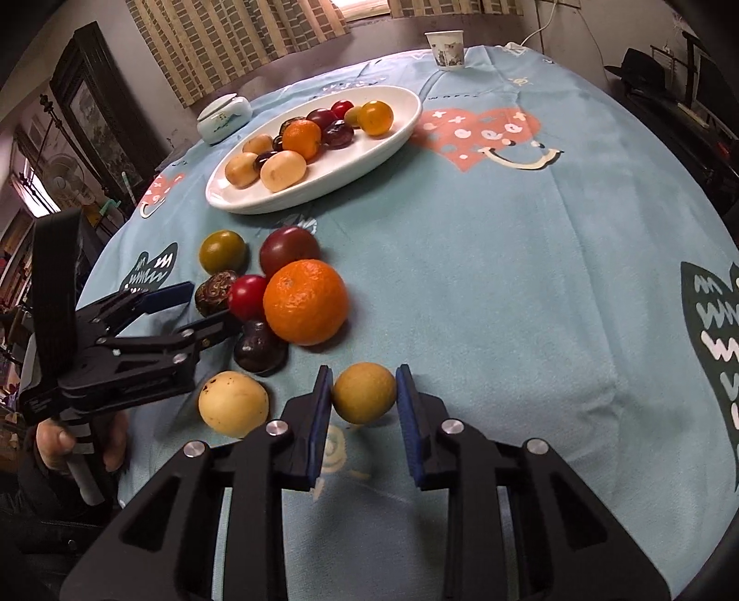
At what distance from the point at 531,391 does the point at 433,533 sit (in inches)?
3.01

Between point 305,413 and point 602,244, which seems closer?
point 305,413

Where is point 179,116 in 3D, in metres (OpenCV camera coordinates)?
(-1.034, -1.034, 1.069)

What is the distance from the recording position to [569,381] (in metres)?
0.10

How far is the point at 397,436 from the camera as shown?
11.9 centimetres

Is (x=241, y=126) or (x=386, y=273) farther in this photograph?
(x=241, y=126)

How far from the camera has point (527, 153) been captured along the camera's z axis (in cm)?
19.4

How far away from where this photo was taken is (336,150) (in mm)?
267

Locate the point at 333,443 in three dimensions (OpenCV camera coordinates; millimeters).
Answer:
(-15, 68, 125)

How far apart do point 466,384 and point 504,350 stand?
2.5 cm

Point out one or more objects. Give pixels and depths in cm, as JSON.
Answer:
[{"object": "small tan round fruit", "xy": [364, 392], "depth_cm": 10.6}, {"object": "pale yellow fruit", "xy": [233, 403], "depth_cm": 11.7}]

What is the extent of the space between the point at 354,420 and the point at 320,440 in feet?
0.09

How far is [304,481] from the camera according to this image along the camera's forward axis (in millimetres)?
62

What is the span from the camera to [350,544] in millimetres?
93

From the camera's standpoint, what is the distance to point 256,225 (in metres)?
0.24

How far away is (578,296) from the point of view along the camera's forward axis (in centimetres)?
12.1

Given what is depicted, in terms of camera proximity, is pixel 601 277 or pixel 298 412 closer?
pixel 298 412

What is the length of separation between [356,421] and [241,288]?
107 millimetres
